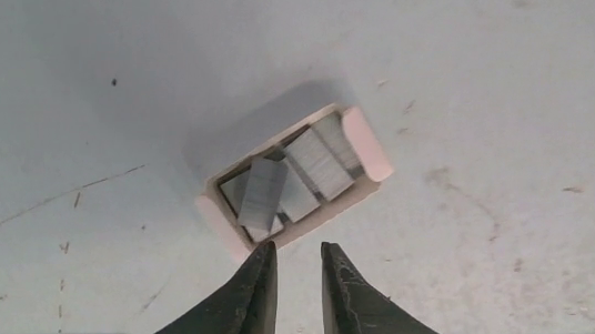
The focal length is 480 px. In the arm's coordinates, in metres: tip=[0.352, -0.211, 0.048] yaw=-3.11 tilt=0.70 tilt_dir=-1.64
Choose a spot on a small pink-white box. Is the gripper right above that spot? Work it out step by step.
Small pink-white box: pixel (365, 144)
Spot straight below the gripper: (291, 225)
Error right in the image ≈ 0.026 m
Error up in the image ≈ 0.031 m
Image right, in the arm's axes = (cos(yaw), sin(yaw)) = (cos(-3.11), sin(-3.11)) = (-1.000, -0.032)
Image up, in the arm's axes = (-sin(yaw), cos(yaw)) = (0.032, -1.000)
Move = error right × image right + error up × image up = 0.026 × (-1.000, -0.032) + 0.031 × (0.032, -1.000) = (-0.025, -0.032) m
Target = tip + move = (0.352, -0.211) + (-0.025, -0.032) = (0.327, -0.243) m
Distance to move = √((-0.025)² + (-0.032)²) = 0.041 m
Lined up (within 0.02 m)? 0.041 ≥ 0.02, so no
